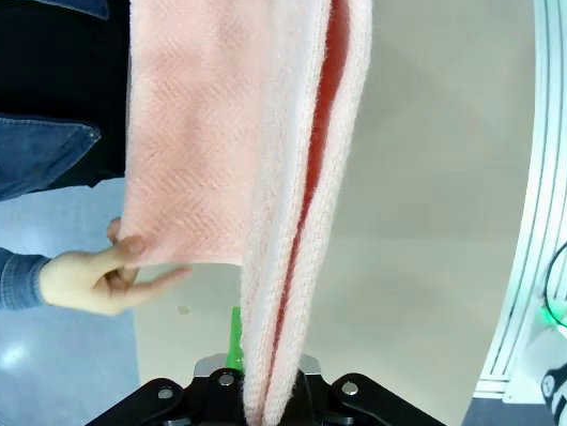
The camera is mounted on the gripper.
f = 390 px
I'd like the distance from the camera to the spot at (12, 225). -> The spot at (12, 225) sits about 70.7 inches away.
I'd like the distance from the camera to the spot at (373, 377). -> The spot at (373, 377) sits about 22.2 inches away.
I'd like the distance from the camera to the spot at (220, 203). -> The spot at (220, 203) sits about 19.5 inches away.
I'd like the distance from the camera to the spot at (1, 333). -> The spot at (1, 333) sits about 80.1 inches away.
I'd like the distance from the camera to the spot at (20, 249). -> The spot at (20, 249) sits about 71.4 inches away.
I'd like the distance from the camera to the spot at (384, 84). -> The spot at (384, 84) sits about 18.8 inches away.
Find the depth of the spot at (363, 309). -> That's 21.5 inches.
